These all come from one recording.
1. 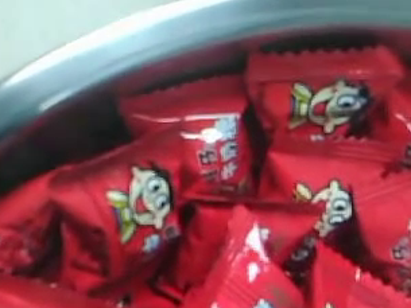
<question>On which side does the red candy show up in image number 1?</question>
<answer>right</answer>
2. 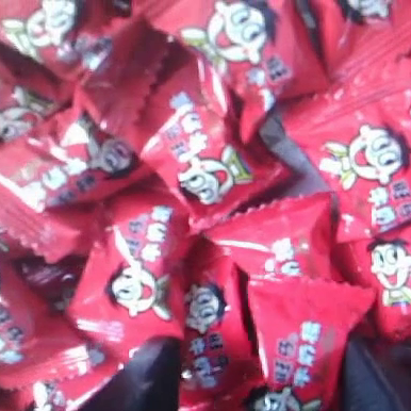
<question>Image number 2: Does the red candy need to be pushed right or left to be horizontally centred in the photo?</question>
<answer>right</answer>
